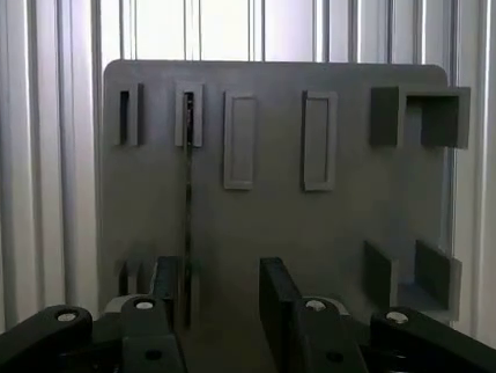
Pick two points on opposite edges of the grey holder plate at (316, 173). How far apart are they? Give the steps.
Actual span ≈ 21.0 cm
Opposite edges: (101, 224), (442, 229)
Span in pixels = √((442 - 101)² + (229 - 224)²) = 341 px
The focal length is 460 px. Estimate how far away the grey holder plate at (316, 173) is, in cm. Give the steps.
Depth = focal length · actual span / span in pixels = 460 · 21.0 / 341 = 28.3 cm
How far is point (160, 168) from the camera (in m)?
0.276
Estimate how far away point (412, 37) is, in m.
0.279
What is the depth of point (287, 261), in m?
0.278
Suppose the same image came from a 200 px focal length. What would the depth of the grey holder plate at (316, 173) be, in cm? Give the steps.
Depth = focal length · actual span / span in pixels = 200 · 21.0 / 341 = 12.3 cm
